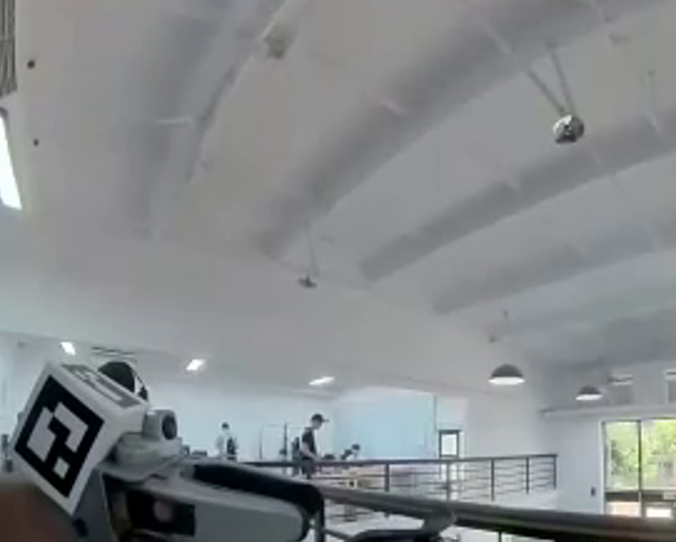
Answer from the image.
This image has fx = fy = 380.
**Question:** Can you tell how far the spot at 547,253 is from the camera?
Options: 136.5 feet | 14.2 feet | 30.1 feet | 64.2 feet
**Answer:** 14.2 feet

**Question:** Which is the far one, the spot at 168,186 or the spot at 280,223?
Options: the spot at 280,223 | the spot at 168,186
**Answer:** the spot at 280,223

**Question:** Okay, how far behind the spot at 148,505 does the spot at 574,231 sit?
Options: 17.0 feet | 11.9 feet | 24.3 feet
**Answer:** 11.9 feet

